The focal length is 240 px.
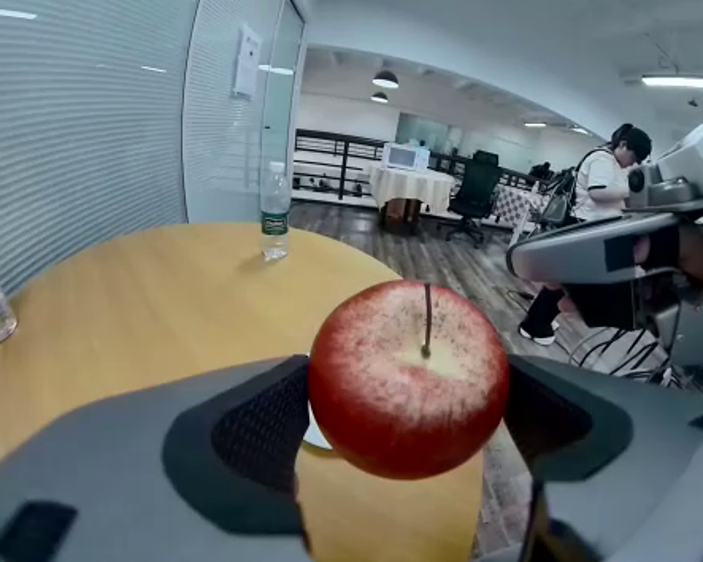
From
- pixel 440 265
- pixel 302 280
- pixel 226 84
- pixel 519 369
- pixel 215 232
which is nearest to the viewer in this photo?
pixel 519 369

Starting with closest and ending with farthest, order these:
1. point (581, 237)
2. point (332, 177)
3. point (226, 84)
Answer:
point (581, 237) < point (226, 84) < point (332, 177)

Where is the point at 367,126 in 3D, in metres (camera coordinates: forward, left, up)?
(3.691, -0.181, 2.715)

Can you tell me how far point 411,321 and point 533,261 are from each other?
0.108m

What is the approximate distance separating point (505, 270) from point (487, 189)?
1.082 m

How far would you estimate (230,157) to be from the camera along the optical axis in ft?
5.030

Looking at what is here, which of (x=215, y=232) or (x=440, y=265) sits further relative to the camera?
(x=440, y=265)

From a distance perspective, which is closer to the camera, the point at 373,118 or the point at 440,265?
the point at 440,265

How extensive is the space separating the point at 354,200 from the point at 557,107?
348.2cm

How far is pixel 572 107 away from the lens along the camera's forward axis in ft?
6.690

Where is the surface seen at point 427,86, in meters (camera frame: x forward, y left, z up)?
(3.175, -1.180, 3.381)

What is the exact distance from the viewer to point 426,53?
79.46 inches

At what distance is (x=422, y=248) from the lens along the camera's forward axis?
243.5 cm

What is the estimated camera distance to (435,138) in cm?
368.0

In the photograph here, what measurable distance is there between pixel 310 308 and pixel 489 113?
496.8 centimetres

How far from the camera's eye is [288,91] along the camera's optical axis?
2.201 meters

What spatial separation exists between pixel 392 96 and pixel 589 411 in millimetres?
4656

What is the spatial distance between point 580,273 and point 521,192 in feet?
10.177

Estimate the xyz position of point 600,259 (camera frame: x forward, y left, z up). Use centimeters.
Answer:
(8.6, -13.3, 0.7)

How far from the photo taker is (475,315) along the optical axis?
0.077 m

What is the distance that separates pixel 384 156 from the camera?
2175mm

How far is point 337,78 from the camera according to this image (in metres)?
3.244
